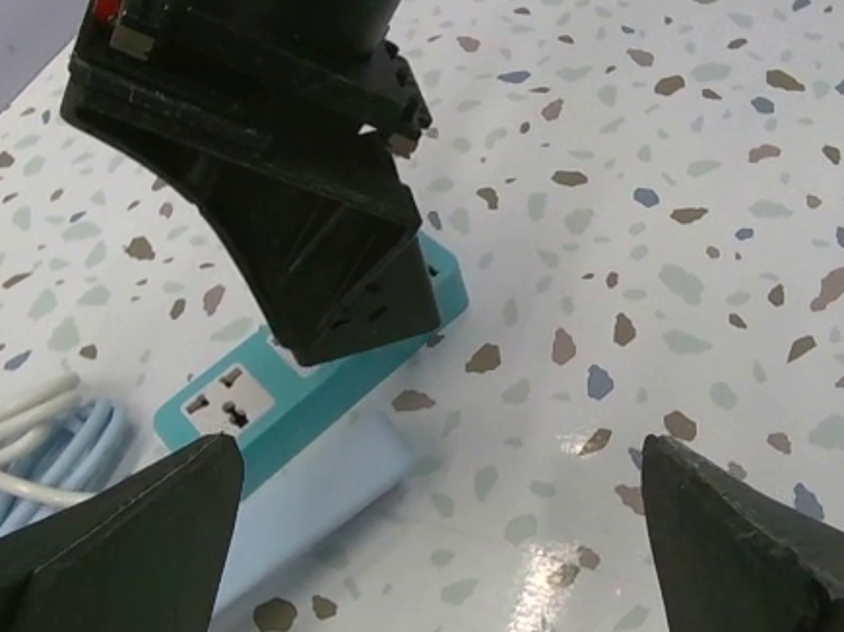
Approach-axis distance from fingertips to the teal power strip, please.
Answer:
12cm
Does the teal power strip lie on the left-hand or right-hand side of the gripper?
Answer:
left
